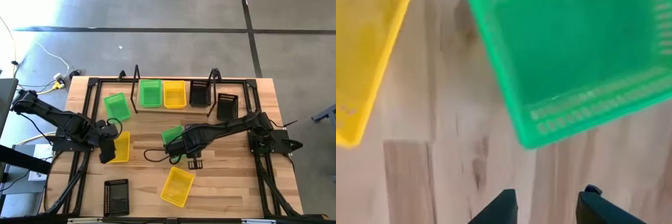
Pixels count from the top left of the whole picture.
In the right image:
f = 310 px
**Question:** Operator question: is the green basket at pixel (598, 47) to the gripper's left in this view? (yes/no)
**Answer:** no

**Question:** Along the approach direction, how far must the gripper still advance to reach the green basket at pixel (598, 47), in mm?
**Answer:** approximately 172 mm

